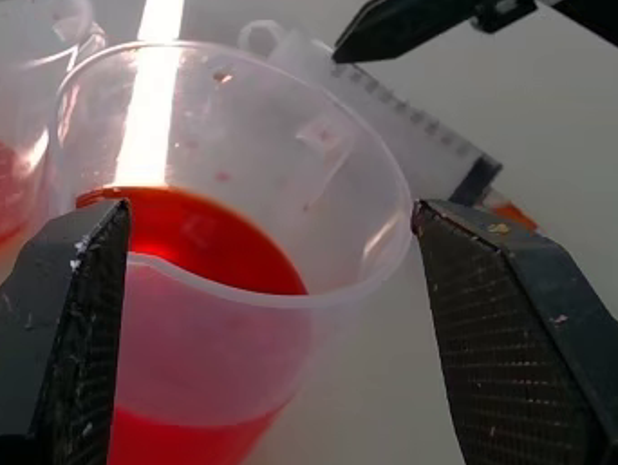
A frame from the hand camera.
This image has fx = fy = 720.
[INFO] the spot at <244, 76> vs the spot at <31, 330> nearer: the spot at <31, 330>
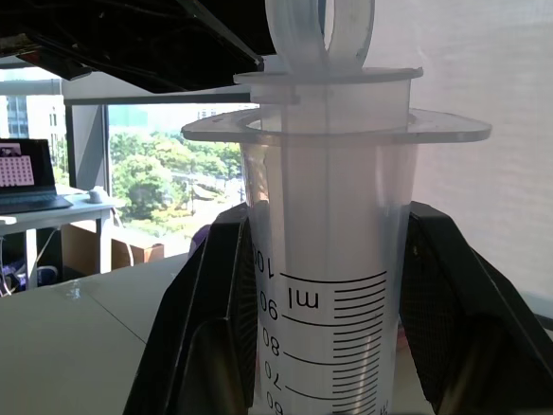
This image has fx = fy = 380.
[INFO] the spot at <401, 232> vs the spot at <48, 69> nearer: the spot at <401, 232>
